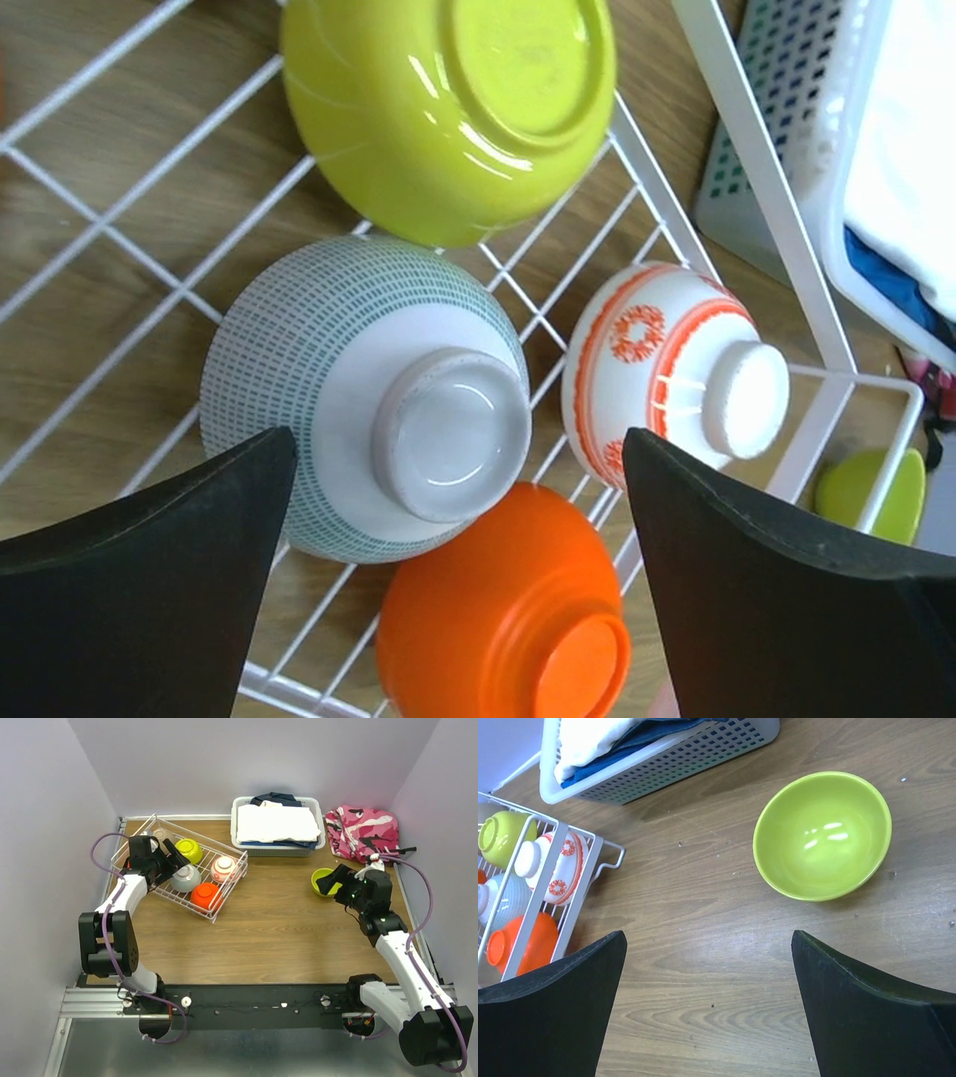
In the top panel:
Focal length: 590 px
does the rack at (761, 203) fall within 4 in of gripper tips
Nope.
